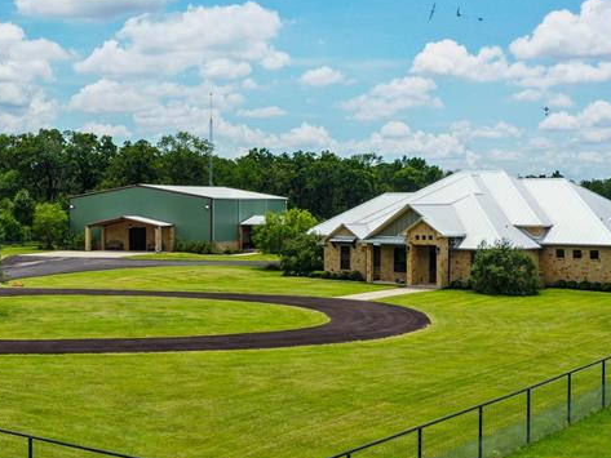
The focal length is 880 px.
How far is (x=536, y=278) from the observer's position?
195 feet

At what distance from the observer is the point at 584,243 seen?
62.5m

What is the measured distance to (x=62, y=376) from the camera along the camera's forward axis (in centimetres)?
2973

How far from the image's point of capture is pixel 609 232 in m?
63.4

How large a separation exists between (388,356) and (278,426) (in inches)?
466

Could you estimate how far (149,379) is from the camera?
2930cm

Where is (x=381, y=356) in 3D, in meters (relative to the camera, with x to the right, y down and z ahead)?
(2.94, 5.00, 34.69)

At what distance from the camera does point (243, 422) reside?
78.2 ft

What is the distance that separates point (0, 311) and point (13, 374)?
1799cm

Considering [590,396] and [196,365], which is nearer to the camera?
[590,396]

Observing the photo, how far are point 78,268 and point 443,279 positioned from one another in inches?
1239

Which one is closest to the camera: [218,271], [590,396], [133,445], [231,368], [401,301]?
[133,445]

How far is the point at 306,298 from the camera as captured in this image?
180 ft

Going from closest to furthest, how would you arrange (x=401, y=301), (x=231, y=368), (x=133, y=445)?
(x=133, y=445) → (x=231, y=368) → (x=401, y=301)

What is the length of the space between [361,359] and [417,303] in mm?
19118

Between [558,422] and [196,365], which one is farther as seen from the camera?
[196,365]

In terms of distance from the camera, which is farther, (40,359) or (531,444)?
(40,359)

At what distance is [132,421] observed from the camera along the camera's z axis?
23.7 m

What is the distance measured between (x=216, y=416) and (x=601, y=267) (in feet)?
144

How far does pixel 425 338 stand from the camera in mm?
39473

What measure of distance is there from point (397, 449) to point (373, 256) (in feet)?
146

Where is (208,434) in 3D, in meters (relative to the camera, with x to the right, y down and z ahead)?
(-2.51, 5.28, 22.55)

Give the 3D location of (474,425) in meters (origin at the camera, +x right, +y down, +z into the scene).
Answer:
(4.51, 5.27, 23.99)
